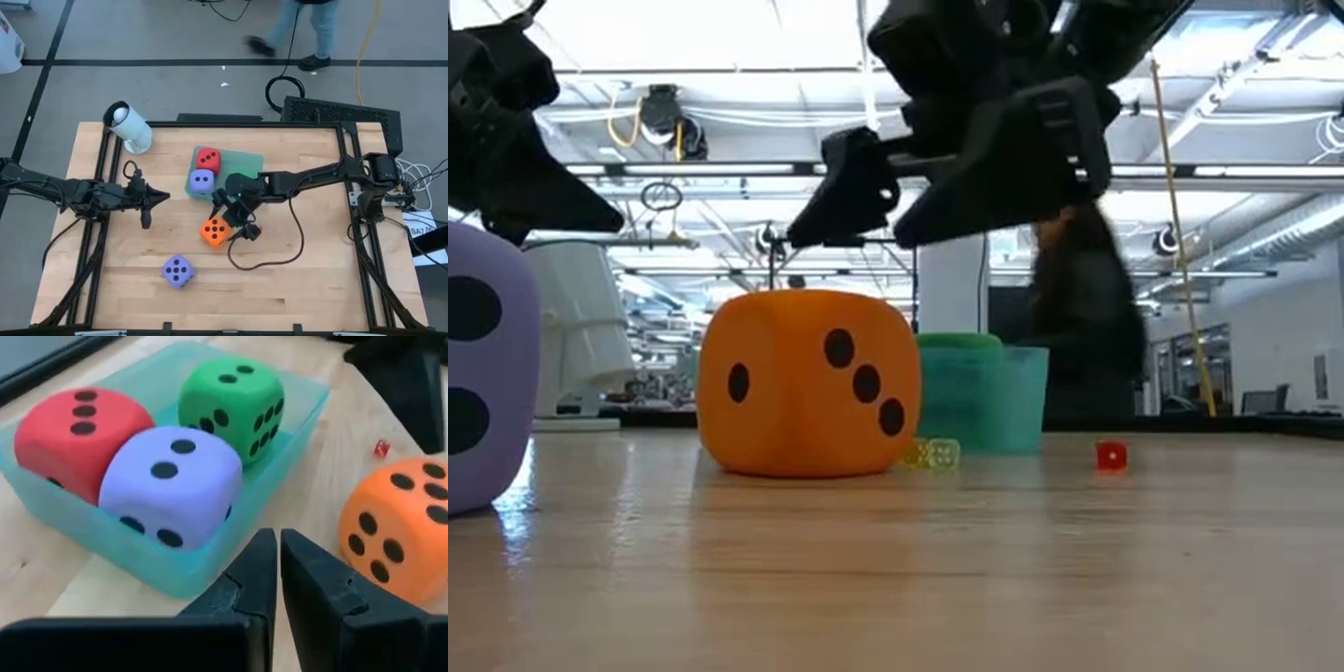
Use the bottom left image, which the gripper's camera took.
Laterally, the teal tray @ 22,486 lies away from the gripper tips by 7 in left.
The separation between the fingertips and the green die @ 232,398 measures 8 in.
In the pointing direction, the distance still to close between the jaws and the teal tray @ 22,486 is 5 in.
